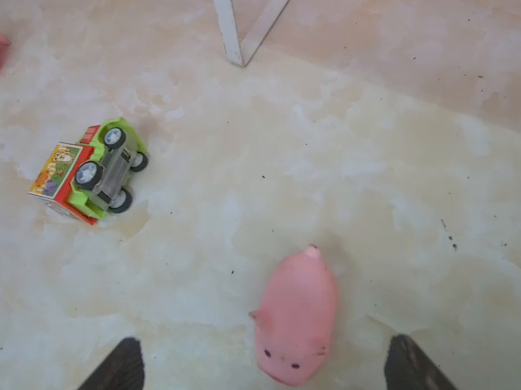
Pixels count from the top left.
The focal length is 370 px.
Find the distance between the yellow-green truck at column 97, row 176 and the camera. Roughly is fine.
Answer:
I'd estimate 18 centimetres.
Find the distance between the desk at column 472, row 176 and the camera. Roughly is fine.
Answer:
I'd estimate 19 centimetres.
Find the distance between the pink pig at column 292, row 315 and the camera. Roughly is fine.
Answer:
I'd estimate 15 centimetres.
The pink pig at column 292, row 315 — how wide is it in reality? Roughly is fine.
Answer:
roughly 3 centimetres
